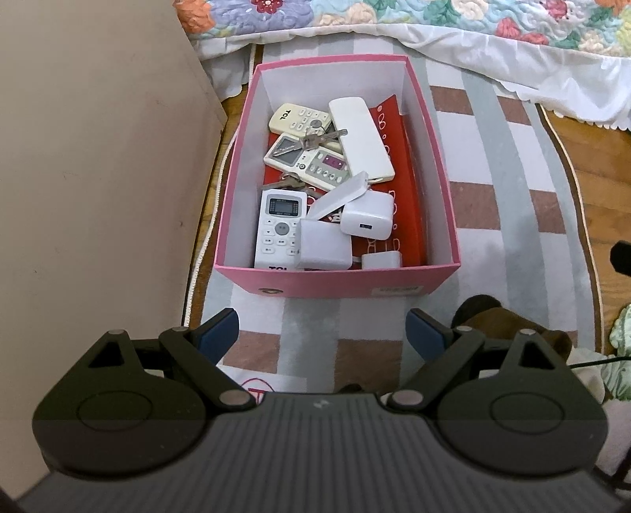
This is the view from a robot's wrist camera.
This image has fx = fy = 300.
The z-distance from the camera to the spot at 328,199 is 13.1 inches.
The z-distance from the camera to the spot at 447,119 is 15.8 inches.
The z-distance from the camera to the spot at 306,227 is 12.1 inches.
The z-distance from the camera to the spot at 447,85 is 16.9 inches.
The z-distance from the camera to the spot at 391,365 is 11.3 inches.
